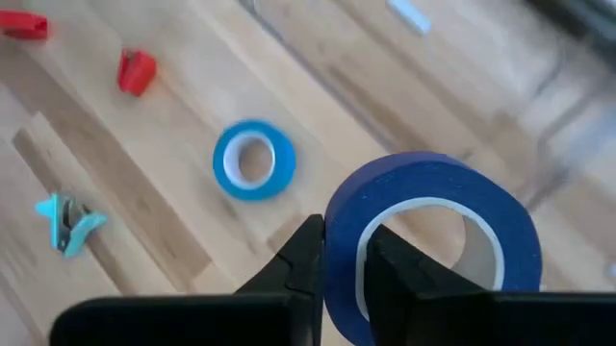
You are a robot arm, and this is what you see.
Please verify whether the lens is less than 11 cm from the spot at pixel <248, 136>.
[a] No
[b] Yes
a
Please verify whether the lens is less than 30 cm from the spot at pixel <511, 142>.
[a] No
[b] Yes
b
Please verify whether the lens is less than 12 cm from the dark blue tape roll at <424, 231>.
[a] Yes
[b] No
b
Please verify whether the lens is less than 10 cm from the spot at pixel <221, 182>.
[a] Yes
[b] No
b
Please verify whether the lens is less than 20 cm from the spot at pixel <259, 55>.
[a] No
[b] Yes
a
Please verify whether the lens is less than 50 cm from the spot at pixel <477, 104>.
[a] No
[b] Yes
b
